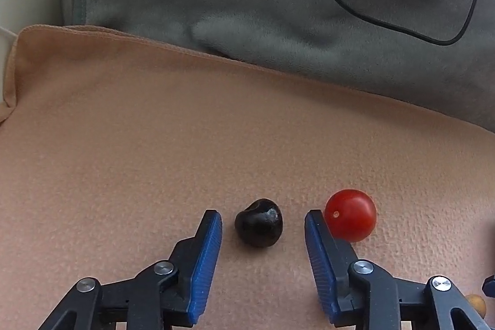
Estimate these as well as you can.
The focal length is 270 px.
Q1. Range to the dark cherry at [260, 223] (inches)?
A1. That's 5.0 in.

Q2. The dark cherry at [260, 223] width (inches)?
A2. 1.0 in, roughly.

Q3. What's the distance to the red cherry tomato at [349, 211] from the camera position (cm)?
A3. About 13.9 cm.

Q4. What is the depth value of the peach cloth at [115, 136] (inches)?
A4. Roughly 6.0 in from the viewpoint.

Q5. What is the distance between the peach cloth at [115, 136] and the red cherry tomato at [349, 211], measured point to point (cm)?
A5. Close to 14.8 cm.

